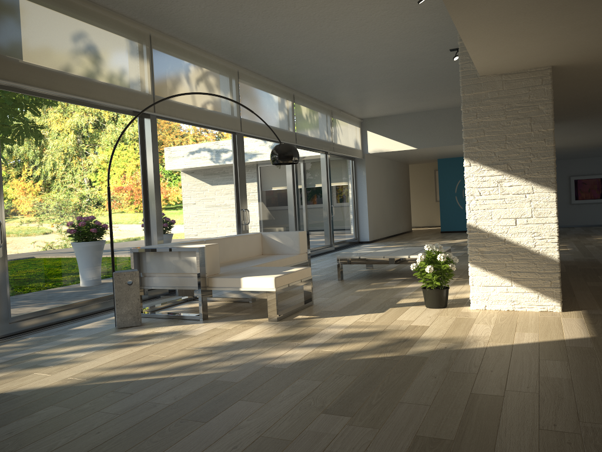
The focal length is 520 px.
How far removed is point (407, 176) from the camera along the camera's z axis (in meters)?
16.8

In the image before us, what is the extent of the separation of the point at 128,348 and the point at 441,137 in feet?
32.2

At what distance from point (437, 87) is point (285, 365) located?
7853 mm

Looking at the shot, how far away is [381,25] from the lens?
6.18m

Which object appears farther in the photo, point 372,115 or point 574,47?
point 372,115

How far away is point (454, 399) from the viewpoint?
2446 mm

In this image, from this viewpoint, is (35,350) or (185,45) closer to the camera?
(35,350)

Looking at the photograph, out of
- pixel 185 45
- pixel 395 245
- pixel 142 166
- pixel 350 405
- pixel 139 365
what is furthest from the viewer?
pixel 395 245

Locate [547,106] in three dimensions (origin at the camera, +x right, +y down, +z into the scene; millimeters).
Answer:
(1950, -895, 4132)

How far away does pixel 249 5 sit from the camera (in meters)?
5.38

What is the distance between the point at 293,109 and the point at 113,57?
4.31 m

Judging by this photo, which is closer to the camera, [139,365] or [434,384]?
[434,384]

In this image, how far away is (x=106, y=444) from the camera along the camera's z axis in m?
2.15

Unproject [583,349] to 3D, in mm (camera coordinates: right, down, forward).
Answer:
(1695, 779, 3129)

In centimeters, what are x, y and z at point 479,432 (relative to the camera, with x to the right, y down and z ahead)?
(71, 85, 208)

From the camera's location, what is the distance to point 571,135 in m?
9.02

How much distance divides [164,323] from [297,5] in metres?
3.47

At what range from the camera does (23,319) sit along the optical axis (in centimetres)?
445

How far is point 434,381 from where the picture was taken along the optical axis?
8.89 feet

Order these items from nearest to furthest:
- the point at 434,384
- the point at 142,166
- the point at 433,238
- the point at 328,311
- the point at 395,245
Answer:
the point at 434,384, the point at 328,311, the point at 142,166, the point at 395,245, the point at 433,238

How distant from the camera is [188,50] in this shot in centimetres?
649

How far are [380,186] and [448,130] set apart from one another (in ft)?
8.62

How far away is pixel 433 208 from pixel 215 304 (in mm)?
15171
